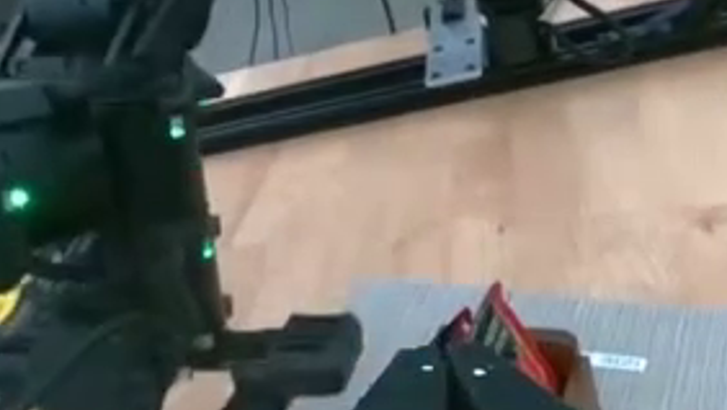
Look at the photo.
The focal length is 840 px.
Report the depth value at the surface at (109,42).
0.333 metres
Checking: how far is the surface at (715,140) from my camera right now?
0.583 metres
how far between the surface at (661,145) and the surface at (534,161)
0.090 metres
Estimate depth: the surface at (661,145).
0.596 metres
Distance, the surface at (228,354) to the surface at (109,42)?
0.146 metres
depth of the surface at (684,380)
0.426 metres
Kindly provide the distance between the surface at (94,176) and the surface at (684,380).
0.305 metres
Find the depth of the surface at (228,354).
0.378 metres
